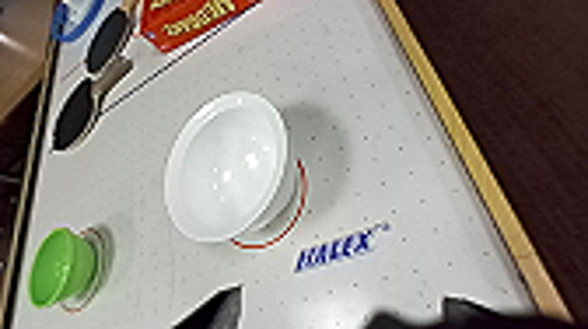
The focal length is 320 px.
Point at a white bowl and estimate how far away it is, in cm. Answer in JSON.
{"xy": [229, 173], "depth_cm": 33.9}
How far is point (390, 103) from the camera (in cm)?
30.3
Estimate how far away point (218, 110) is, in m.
0.33
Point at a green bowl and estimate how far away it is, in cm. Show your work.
Location: (64, 250)
Edge pixels: (43, 305), (78, 237)
Span in the image = √((78 − 43)² + (305 − 237)²) = 76 px
Real span ≈ 10.8 cm
Depth = focal length × real span / span in the image = 320 × 10.8 / 76 = 45.5 cm
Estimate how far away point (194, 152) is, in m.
0.34
